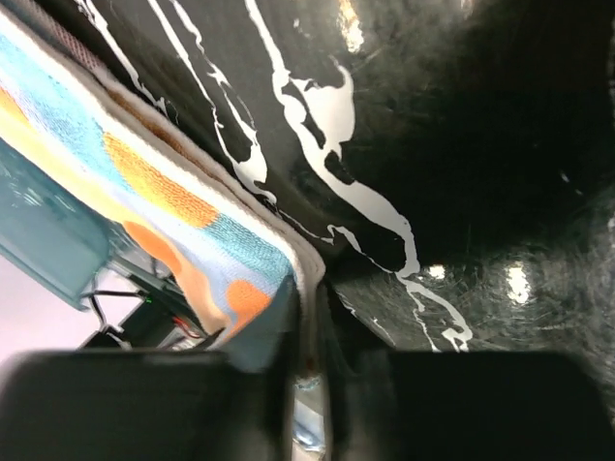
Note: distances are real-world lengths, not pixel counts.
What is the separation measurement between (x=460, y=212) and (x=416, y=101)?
0.027 metres

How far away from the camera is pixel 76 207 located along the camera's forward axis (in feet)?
1.368

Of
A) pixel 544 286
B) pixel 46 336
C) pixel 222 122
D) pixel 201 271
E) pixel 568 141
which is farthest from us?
pixel 46 336

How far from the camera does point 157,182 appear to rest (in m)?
0.138

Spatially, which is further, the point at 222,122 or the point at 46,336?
the point at 46,336

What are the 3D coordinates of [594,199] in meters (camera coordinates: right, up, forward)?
(0.046, 0.005, 0.060)

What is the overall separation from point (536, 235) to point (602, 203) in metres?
0.014

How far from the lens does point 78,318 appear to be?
0.762 meters

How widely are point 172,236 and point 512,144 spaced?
0.491 ft

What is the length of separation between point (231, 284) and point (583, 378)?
0.158m

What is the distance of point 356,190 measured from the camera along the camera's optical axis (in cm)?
9.7

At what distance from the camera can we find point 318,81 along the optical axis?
0.079m

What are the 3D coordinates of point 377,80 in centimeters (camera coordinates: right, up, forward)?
(1.3, 2.8, 7.0)

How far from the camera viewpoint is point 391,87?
0.069m

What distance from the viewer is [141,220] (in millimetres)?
189

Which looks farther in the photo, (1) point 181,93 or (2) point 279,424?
(1) point 181,93

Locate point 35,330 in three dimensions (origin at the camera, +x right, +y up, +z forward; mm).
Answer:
(-512, -189, 710)

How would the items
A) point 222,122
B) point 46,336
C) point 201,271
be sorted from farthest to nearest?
1. point 46,336
2. point 201,271
3. point 222,122

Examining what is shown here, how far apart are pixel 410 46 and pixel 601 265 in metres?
0.052

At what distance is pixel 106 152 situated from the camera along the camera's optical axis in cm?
14.0

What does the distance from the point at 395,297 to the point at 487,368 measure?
0.094 metres

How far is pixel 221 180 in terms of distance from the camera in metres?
0.132

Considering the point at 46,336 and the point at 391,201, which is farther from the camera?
the point at 46,336
